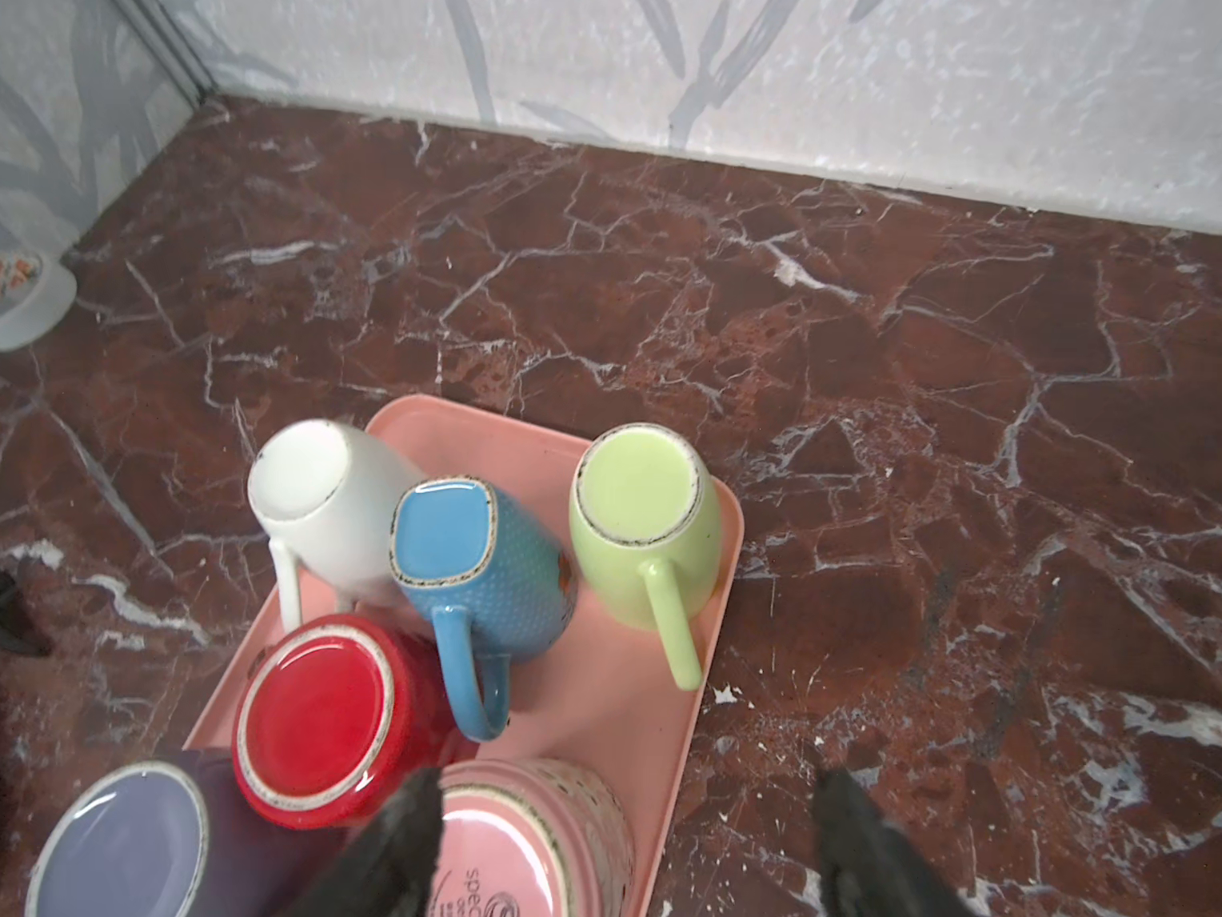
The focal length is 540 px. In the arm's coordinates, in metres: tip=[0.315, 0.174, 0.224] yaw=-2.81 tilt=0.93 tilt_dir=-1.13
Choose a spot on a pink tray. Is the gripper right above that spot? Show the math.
Pink tray: at (601, 708)
Going straight down, the gripper lands at: (672, 774)
Offset right in the picture ≈ -0.038 m
Offset up in the picture ≈ 0.031 m
Picture right, in the arm's axes = (cos(yaw), sin(yaw)) = (cos(-2.81), sin(-2.81)) = (-0.946, -0.326)
Picture up, in the arm's axes = (-sin(yaw), cos(yaw)) = (0.326, -0.946)
Move = offset right * picture right + offset up * picture up = -0.038 * (-0.946, -0.326) + 0.031 * (0.326, -0.946) = (0.046, -0.017) m
New position = tip + move = (0.315, 0.174) + (0.046, -0.017) = (0.361, 0.157) m
Length of the move = sqrt(0.046^2 + (-0.017)^2) = 0.049 m
Lined up (within 0.02 m)? 0.049 >= 0.02, so no
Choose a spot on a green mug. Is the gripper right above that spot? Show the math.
Green mug: at (644, 505)
Going straight down, the gripper lands at: (672, 774)
Offset right in the picture ≈ -0.003 m
Offset up in the picture ≈ 0.099 m
Picture right, in the arm's axes = (cos(yaw), sin(yaw)) = (cos(-2.81), sin(-2.81)) = (-0.946, -0.326)
Picture up, in the arm's axes = (-sin(yaw), cos(yaw)) = (0.326, -0.946)
Move = offset right * picture right + offset up * picture up = -0.003 * (-0.946, -0.326) + 0.099 * (0.326, -0.946) = (0.035, -0.093) m
New position = tip + move = (0.315, 0.174) + (0.035, -0.093) = (0.350, 0.081) m
Length of the move = sqrt(0.035^2 + (-0.093)^2) = 0.099 m
Lined up (within 0.02 m)? 0.099 >= 0.02, so no
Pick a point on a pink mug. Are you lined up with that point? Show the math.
Pink mug: at (532, 885)
Going straight down, the gripper lands at: (672, 774)
Offset right in the picture ≈ -0.040 m
Offset up in the picture ≈ -0.027 m
Picture right, in the arm's axes = (cos(yaw), sin(yaw)) = (cos(-2.81), sin(-2.81)) = (-0.946, -0.326)
Picture up, in the arm's axes = (-sin(yaw), cos(yaw)) = (0.326, -0.946)
Move = offset right * picture right + offset up * picture up = -0.040 * (-0.946, -0.326) + (-0.027) * (0.326, -0.946) = (0.029, 0.039) m
New position = tip + move = (0.315, 0.174) + (0.029, 0.039) = (0.344, 0.213) m
Length of the move = sqrt(0.029^2 + 0.039^2) = 0.049 m
Lined up (within 0.02 m)? 0.049 >= 0.02, so no
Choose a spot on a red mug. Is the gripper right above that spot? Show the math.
Red mug: at (345, 718)
Going straight down, the gripper lands at: (672, 774)
Offset right in the picture ≈ -0.135 m
Offset up in the picture ≈ 0.022 m
Picture right, in the arm's axes = (cos(yaw), sin(yaw)) = (cos(-2.81), sin(-2.81)) = (-0.946, -0.326)
Picture up, in the arm's axes = (-sin(yaw), cos(yaw)) = (0.326, -0.946)
Move = offset right * picture right + offset up * picture up = -0.135 * (-0.946, -0.326) + 0.022 * (0.326, -0.946) = (0.135, 0.023) m
New position = tip + move = (0.315, 0.174) + (0.135, 0.023) = (0.450, 0.197) m
Length of the move = sqrt(0.135^2 + 0.023^2) = 0.137 m
Lined up (within 0.02 m)? 0.137 >= 0.02, so no
